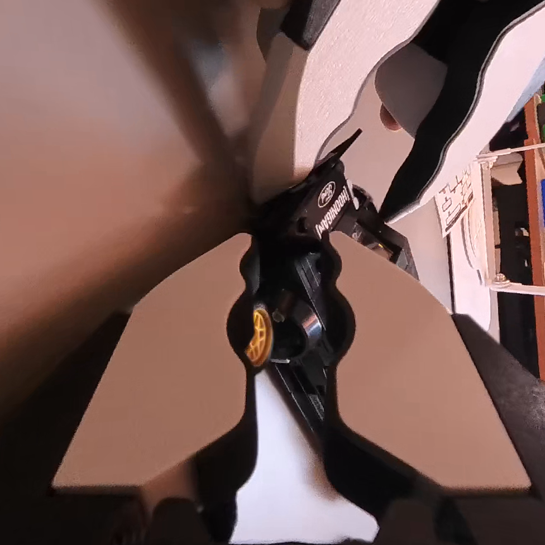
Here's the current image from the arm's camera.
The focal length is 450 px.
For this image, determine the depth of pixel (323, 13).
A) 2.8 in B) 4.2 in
B) 4.2 in
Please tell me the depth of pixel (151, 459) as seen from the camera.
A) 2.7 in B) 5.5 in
A) 2.7 in
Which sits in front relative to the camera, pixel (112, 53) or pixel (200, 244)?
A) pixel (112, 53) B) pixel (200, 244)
A) pixel (112, 53)
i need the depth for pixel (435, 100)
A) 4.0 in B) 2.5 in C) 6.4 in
C) 6.4 in
